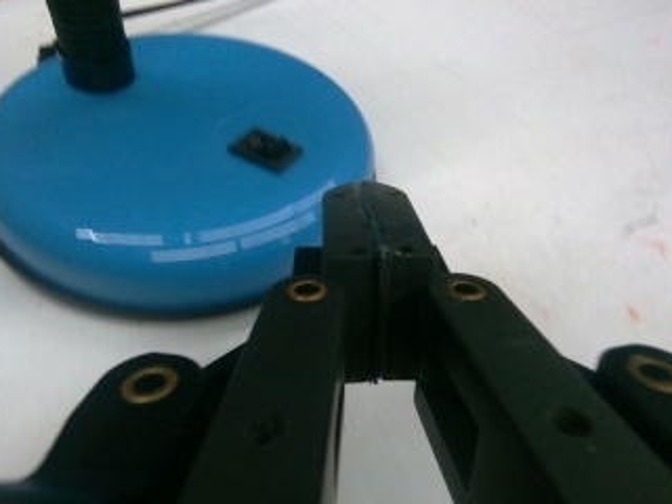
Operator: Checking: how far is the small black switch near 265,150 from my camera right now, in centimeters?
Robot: 15.6 cm
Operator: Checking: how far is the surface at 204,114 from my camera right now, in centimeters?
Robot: 16.6 cm
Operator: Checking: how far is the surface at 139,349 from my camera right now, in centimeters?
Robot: 13.2 cm
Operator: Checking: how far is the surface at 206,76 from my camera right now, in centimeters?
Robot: 18.3 cm
